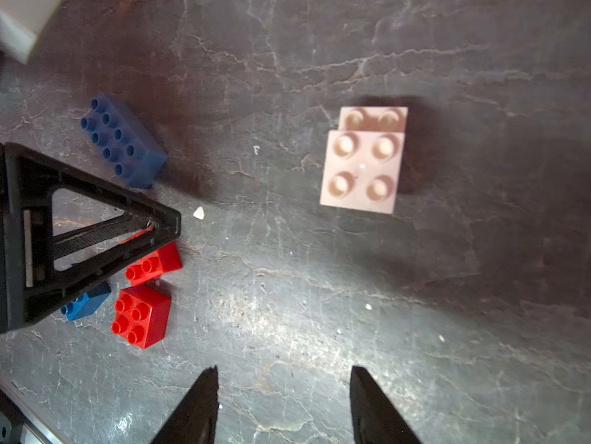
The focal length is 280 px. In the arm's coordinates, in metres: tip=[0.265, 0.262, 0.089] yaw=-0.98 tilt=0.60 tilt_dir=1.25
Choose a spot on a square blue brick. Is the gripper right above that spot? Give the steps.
Square blue brick: pixel (121, 138)
Spot straight below the gripper: (331, 320)
Gap right in the image ≈ -0.140 m
Gap up in the image ≈ 0.107 m
Image right, in the arm's axes = (cos(yaw), sin(yaw)) = (cos(-0.98), sin(-0.98)) = (0.557, -0.830)
Image up, in the arm's axes = (-sin(yaw), cos(yaw)) = (0.830, 0.557)
Move = gap right · image right + gap up · image up = -0.140 · (0.557, -0.830) + 0.107 · (0.830, 0.557) = (0.011, 0.176) m
New position = tip + move = (0.265, 0.262) + (0.011, 0.176) = (0.276, 0.438) m
Length of the move = √(0.011² + 0.176²) = 0.176 m
Lined up (within 0.02 m)? 0.176 ≥ 0.02, so no
